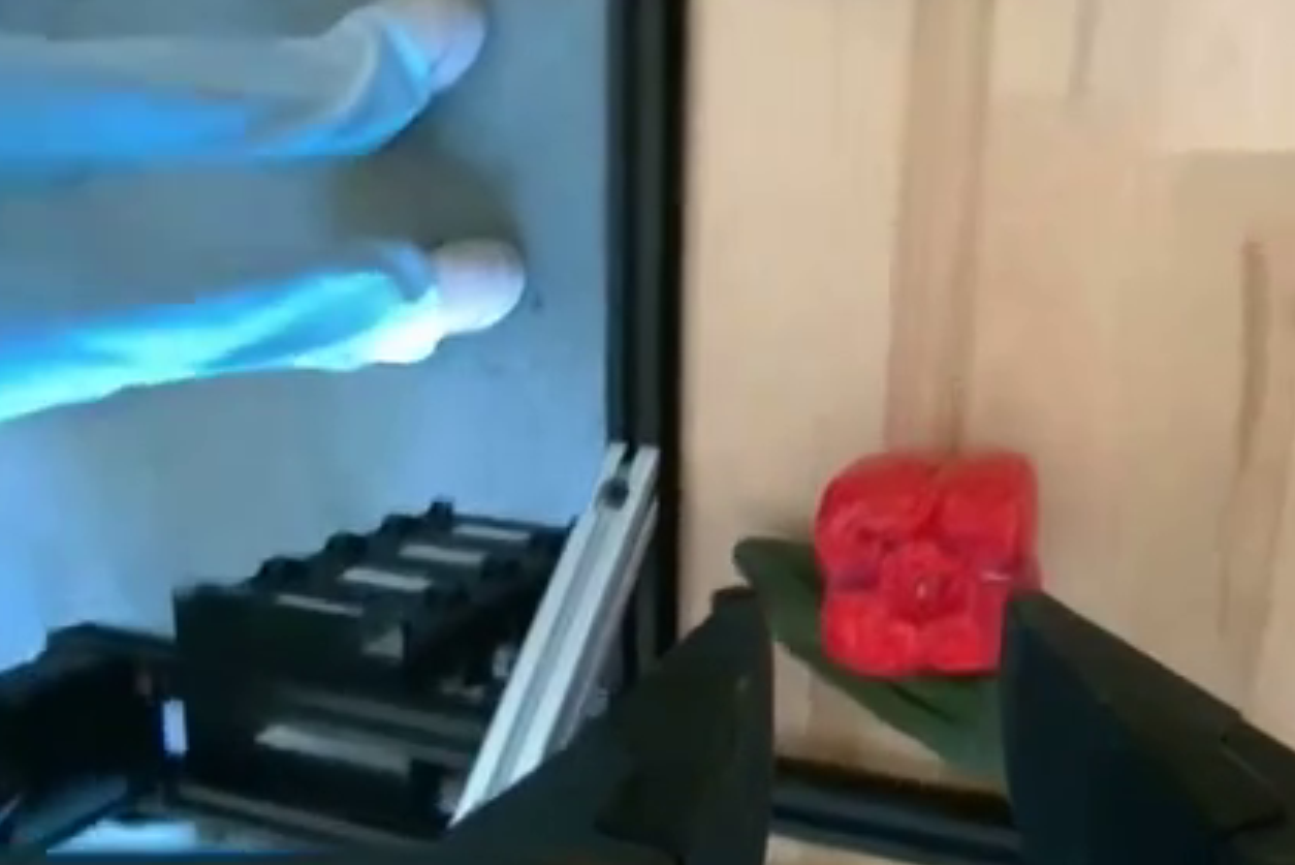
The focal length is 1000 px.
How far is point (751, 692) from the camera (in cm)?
7.9
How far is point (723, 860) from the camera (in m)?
0.07
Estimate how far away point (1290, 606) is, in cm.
27.2
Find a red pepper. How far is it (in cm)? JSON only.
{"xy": [924, 522], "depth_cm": 24.7}
